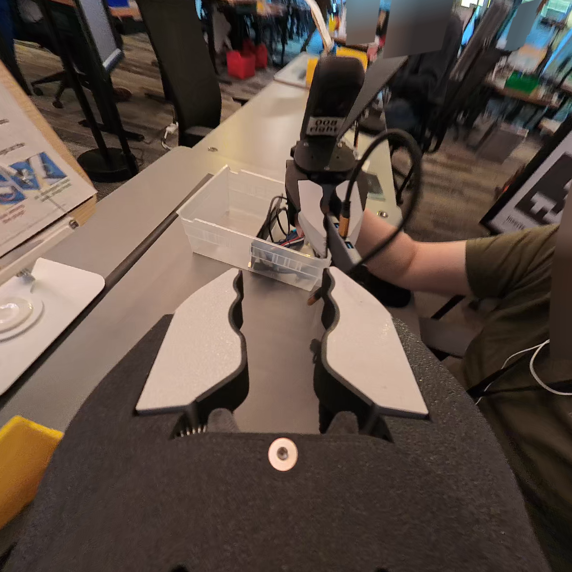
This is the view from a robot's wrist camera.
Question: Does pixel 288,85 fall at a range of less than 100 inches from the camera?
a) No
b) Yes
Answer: b

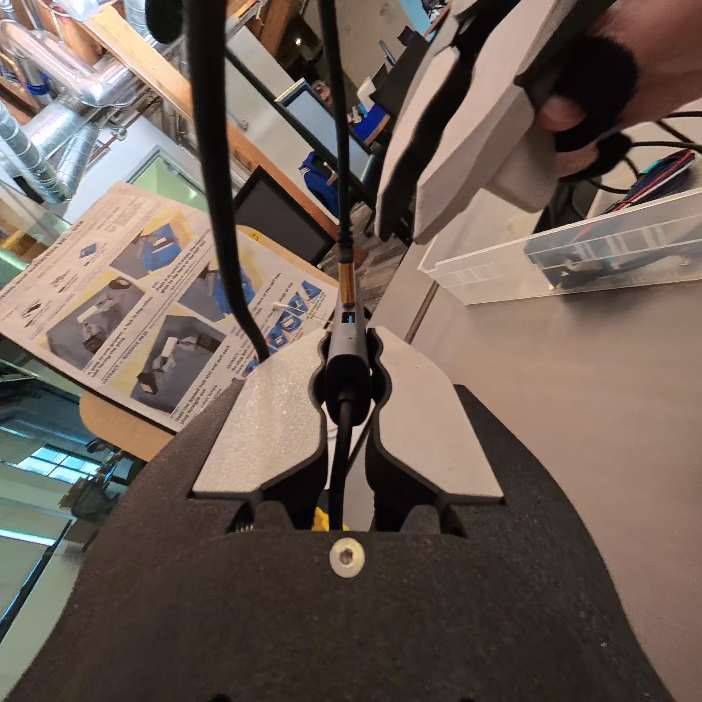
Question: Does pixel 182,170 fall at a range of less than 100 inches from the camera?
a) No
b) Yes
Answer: a

